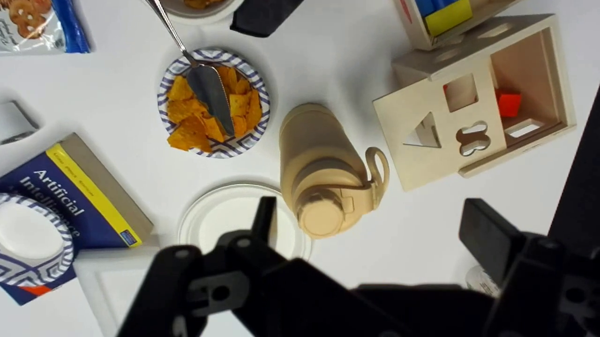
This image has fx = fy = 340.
> Is the width of the small round tan lid above 0.07m?
no
> Report the point-to-point distance between the small round tan lid located at (x=321, y=218) and the bottle located at (x=330, y=192). Measure in meters.
The Euclidean distance from the small round tan lid located at (x=321, y=218) to the bottle located at (x=330, y=192) measures 0.023m.
